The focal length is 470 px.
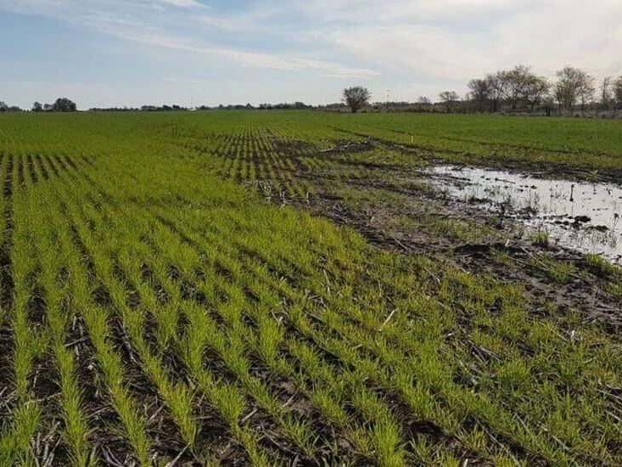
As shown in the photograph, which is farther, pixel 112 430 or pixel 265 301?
pixel 265 301

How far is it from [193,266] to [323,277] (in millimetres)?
2028

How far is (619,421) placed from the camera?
11.4 feet

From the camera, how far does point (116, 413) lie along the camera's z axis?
3.85 meters

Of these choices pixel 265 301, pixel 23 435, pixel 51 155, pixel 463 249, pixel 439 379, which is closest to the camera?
pixel 23 435

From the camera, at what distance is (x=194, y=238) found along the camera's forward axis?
876 cm

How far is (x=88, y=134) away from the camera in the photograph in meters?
36.4

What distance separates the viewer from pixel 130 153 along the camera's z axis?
893 inches

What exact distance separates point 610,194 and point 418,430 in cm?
1234

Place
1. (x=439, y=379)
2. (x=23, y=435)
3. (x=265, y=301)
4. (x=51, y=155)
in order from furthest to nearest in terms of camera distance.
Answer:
(x=51, y=155) > (x=265, y=301) > (x=439, y=379) > (x=23, y=435)

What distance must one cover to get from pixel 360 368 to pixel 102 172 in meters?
14.3

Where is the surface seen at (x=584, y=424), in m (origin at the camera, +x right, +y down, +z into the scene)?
(2.05, 1.44, 3.46)

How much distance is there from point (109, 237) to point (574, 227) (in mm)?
9122

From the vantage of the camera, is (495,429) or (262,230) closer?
(495,429)

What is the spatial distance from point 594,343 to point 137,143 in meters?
28.1

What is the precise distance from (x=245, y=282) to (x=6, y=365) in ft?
9.64

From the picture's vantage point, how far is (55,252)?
7686mm

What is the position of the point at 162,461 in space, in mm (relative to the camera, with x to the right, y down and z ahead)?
(-1006, 1548, 3248)

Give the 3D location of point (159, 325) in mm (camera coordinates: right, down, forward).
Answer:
(-1665, 1018, 5288)

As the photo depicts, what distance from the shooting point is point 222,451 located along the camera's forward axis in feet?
11.1

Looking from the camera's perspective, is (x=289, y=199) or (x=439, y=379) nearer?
(x=439, y=379)

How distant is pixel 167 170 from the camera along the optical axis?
17.2 meters

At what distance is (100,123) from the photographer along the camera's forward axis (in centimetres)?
5786
